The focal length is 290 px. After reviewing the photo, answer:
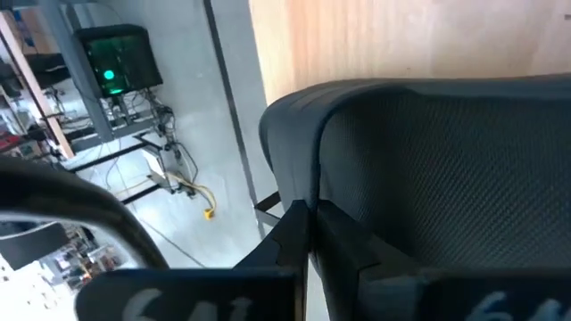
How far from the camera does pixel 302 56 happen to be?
177 millimetres

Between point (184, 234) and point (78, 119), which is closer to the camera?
point (78, 119)

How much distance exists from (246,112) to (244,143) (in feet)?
0.740

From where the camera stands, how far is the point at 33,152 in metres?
2.248

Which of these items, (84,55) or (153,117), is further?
(153,117)

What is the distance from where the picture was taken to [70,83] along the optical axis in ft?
7.509

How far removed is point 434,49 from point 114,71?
2493 mm

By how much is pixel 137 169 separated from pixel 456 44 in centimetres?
325.1

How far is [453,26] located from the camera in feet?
0.389

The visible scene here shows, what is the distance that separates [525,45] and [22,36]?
2.839 meters

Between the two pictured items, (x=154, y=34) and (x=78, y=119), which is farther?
(x=78, y=119)

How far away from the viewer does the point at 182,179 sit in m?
2.722

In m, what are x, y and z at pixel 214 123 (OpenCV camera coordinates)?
(-0.512, -0.280, 2.031)

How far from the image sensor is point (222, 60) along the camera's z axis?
1.696 m

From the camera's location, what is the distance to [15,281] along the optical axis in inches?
139.38

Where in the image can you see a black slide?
(428, 169)

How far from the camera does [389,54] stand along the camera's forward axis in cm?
14.2

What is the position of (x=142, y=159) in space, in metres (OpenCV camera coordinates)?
(-1.472, -0.042, 2.917)
